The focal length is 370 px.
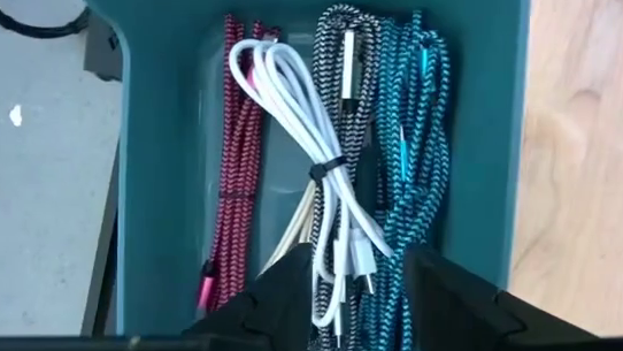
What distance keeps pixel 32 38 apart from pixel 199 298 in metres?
1.30

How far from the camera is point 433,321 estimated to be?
8.1 centimetres

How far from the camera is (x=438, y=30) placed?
15.1 cm

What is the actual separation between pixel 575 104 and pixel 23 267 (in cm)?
144.8

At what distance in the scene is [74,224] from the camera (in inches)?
44.26

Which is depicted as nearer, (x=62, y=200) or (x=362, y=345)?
(x=362, y=345)

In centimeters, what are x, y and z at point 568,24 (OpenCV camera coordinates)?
(12.4, -7.3, 17.8)

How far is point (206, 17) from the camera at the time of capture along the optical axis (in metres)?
0.17

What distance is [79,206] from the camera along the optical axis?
1119mm

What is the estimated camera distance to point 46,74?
1123 millimetres

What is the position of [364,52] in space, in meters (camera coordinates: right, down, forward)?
(0.023, -0.053, 0.161)

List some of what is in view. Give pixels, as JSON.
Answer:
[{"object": "red cable", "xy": [238, 176]}, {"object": "black-and-white cable", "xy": [346, 106]}, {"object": "white cable", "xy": [284, 100]}, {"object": "blue cable", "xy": [421, 152]}]

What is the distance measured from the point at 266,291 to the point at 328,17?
128 millimetres

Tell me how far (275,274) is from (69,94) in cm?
127.5

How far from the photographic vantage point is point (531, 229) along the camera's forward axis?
7.15 inches

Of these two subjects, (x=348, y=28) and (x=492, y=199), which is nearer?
(x=492, y=199)

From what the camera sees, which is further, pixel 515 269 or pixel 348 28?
pixel 515 269

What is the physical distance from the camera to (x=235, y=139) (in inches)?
6.91
